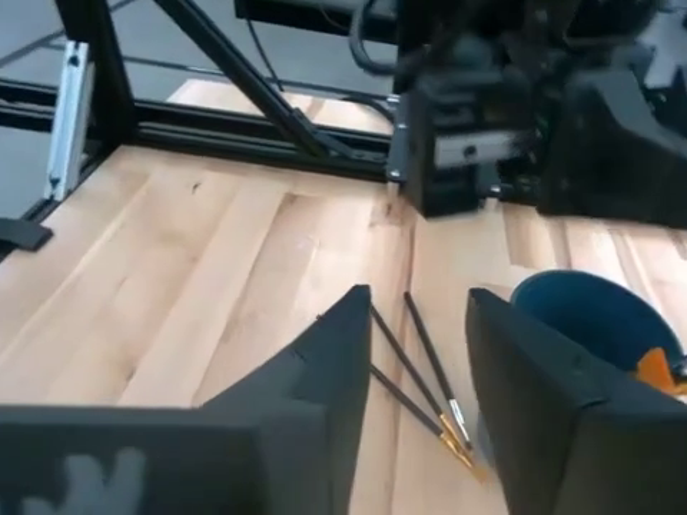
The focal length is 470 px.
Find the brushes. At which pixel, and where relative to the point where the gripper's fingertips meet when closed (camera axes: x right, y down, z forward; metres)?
(427,386), offset (0.041, 0.074, 0.221)

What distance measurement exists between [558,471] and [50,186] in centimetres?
51.7

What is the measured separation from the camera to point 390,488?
28.0 cm

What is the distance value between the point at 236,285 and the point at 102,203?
173mm

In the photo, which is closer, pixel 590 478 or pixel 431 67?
pixel 590 478

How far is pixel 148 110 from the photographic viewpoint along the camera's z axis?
0.550 metres

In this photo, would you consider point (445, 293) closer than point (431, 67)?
No

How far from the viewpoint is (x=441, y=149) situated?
0.173m

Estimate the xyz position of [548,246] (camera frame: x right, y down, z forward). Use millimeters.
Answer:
(207, -11, 449)

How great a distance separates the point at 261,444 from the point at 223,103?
0.624m

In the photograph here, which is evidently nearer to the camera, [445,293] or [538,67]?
[538,67]

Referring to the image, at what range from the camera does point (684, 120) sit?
0.165 metres

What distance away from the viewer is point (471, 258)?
0.431 meters

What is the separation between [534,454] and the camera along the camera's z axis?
0.069m

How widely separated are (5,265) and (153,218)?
0.389 ft

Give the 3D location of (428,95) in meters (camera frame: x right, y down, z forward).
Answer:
(0.030, -0.057, 0.162)

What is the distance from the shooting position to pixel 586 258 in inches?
17.31

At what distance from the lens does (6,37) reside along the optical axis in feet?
8.856
